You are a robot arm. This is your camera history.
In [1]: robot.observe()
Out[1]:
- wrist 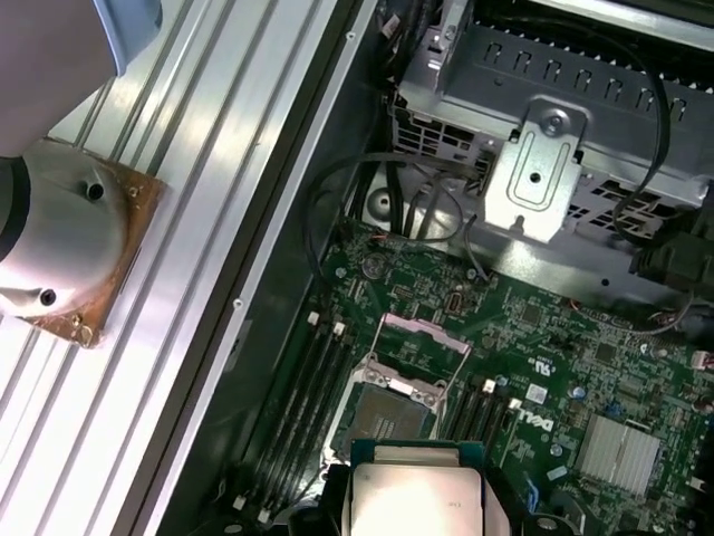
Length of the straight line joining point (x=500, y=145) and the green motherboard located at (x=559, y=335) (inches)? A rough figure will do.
I get 6 inches.
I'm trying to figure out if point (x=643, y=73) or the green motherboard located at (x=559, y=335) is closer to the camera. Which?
It's point (x=643, y=73).
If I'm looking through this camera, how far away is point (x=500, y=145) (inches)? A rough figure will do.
Around 11 inches.
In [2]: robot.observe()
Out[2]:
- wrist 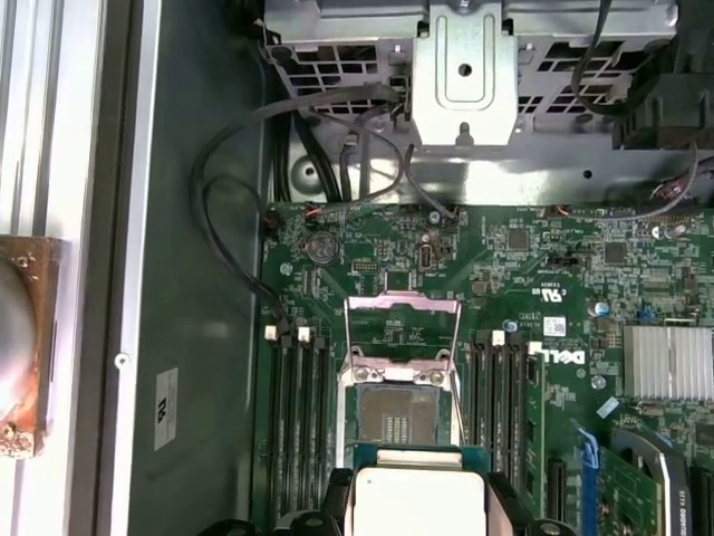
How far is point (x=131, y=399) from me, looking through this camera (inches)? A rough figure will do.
Roughly 5 inches.
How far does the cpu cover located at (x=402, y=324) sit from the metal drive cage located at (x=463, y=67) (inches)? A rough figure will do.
About 6 inches.
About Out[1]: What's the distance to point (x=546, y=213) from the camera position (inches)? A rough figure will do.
About 10 inches from the camera.
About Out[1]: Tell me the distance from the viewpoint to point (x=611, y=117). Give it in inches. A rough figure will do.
It's 10 inches away.
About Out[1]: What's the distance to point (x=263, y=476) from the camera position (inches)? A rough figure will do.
It's roughly 13 inches from the lens.
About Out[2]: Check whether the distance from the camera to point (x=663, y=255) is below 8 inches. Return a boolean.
false
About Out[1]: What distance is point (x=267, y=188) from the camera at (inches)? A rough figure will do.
I'd estimate 8 inches.
